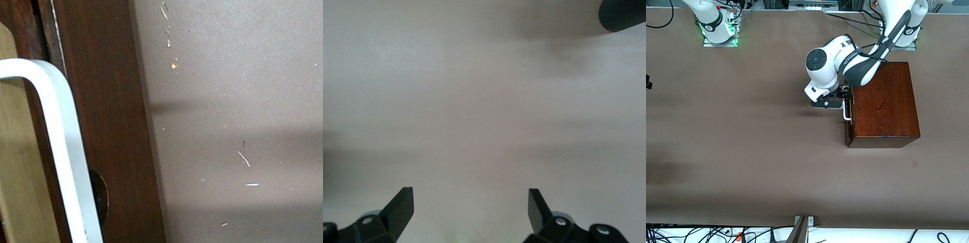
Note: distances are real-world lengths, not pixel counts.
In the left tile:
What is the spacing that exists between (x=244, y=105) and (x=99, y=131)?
12.1cm

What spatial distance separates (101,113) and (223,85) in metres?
0.11

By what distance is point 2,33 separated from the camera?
5.90 inches

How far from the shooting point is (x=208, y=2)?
0.25m

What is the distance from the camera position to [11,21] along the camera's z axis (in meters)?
0.16

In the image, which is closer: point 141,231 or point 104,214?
point 104,214

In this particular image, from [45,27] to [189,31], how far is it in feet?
0.40

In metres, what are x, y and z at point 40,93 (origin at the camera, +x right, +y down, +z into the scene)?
(-0.049, -0.011, 0.134)

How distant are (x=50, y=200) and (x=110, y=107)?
8.1 centimetres

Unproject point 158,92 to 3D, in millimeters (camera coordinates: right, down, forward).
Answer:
(-2, -25, 281)

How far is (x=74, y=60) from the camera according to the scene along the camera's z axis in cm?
19.0

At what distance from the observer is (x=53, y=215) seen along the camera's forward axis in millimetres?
164

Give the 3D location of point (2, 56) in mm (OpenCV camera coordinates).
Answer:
(-70, -29, 148)

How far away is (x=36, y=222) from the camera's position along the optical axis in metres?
0.15

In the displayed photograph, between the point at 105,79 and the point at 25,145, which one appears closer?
the point at 25,145

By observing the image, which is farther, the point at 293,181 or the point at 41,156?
the point at 293,181

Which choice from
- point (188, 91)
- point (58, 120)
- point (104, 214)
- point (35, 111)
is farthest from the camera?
point (188, 91)

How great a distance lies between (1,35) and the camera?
14.9 centimetres

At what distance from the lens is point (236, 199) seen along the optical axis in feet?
0.89

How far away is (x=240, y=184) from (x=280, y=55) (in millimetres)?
113

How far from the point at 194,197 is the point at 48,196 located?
15.5 centimetres

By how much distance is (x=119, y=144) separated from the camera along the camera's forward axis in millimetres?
230

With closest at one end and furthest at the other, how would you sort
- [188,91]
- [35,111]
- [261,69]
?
[35,111]
[261,69]
[188,91]
